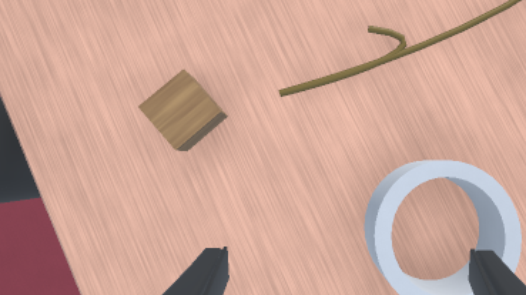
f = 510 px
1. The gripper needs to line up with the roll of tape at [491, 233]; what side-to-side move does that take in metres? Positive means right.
+0.103
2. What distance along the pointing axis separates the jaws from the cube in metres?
0.194
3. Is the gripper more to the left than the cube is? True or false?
false
